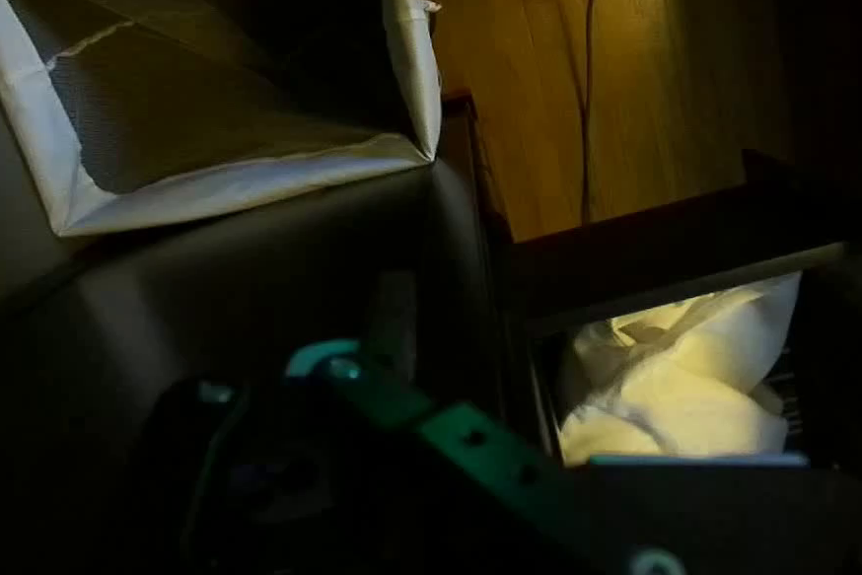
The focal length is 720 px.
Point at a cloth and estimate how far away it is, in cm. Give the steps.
Location: (667, 366)
Endpoints: (562, 375), (773, 364)
Size in pixels = sqrt((773 - 562)**2 + (375 - 364)**2) = 211 px
Real size ~ 16.8 cm
Distance = focal length * real size / size in pixels = 720 * 16.8 / 211 = 57.3 cm
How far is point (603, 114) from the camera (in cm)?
135.5
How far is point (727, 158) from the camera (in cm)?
138.3
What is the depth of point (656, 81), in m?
1.342
